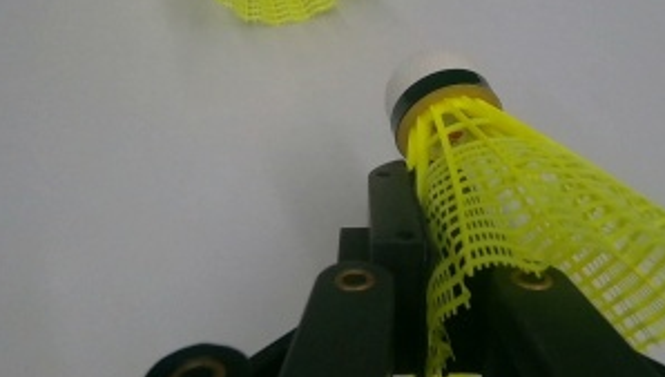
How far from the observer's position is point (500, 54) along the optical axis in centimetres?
19.6

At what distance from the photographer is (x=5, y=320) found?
0.460 ft

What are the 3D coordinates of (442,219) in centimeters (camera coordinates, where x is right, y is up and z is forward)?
(1.9, -0.5, 8.3)

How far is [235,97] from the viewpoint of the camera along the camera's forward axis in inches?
7.08

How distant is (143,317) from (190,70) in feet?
0.30

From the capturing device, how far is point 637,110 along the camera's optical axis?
0.18 metres

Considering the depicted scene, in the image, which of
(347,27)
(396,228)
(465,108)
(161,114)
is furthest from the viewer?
(347,27)

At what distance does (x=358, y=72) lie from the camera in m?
0.19

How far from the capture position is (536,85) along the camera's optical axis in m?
0.19

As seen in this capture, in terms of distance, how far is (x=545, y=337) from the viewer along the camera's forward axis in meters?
0.06

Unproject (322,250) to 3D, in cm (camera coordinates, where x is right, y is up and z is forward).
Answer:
(-0.3, -1.9, 15.1)

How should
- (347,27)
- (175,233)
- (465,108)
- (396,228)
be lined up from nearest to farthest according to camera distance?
(396,228) < (465,108) < (175,233) < (347,27)

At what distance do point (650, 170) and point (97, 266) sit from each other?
191 millimetres

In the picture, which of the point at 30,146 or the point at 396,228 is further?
the point at 30,146

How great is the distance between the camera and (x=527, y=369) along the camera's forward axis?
0.06 m

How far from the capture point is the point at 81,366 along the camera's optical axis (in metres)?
0.14

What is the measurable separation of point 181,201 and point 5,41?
0.326ft

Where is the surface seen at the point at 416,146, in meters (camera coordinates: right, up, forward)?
(0.018, 0.009, 0.104)

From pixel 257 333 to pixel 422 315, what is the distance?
0.235 feet

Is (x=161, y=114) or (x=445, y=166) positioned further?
(x=161, y=114)

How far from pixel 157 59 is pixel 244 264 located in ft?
0.30

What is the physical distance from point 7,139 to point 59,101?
0.02m

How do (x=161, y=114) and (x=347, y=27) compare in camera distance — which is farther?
(x=347, y=27)
